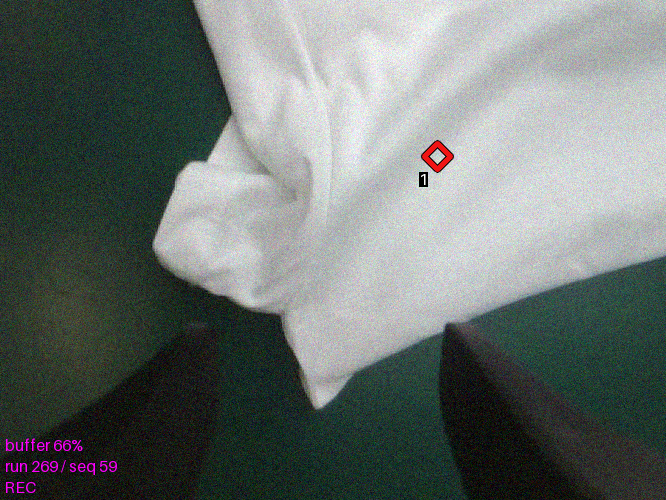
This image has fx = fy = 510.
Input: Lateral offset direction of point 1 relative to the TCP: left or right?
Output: Right
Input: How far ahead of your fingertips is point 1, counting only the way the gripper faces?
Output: 0.149 m
